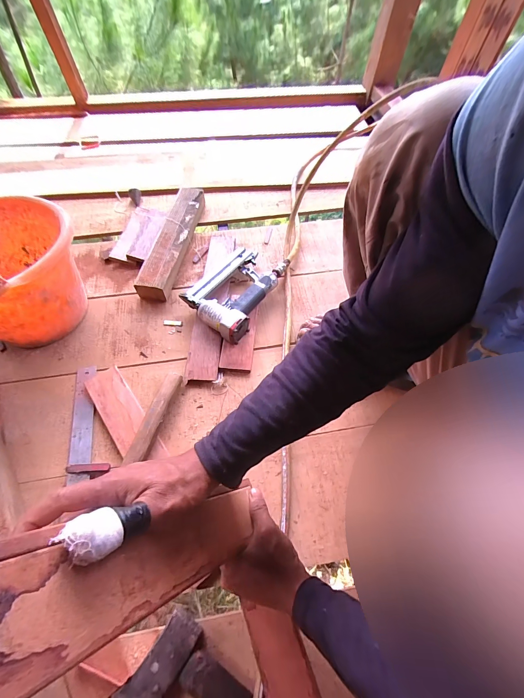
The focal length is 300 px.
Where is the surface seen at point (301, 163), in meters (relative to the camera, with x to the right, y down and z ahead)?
(0.168, -0.799, 1.292)

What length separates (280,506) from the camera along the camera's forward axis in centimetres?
49.0

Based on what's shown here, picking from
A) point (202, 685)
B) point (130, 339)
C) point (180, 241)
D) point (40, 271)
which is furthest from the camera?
point (180, 241)

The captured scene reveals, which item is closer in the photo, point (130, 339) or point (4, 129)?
point (130, 339)

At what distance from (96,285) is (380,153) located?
695 mm

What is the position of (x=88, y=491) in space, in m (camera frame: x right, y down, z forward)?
(-0.140, 0.115, 0.242)

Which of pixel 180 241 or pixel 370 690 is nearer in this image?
pixel 370 690

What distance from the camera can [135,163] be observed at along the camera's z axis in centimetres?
101.6

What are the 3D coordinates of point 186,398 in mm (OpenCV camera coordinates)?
(-147, 96, 585)

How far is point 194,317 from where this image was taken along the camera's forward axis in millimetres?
686

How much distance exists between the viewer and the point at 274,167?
1.282 m

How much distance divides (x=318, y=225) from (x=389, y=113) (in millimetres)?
612

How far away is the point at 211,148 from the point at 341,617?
4.262ft

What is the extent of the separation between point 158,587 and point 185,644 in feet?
0.808

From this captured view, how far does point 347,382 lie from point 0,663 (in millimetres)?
303

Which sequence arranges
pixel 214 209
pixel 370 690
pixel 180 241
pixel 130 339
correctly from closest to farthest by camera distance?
pixel 370 690 < pixel 130 339 < pixel 180 241 < pixel 214 209

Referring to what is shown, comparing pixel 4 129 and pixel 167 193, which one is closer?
pixel 167 193

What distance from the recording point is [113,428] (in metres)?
0.546

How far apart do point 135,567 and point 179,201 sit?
837mm

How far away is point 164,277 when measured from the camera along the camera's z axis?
0.687m

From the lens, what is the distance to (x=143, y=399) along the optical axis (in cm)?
58.3

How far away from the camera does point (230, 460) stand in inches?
11.42

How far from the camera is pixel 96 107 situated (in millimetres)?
1209
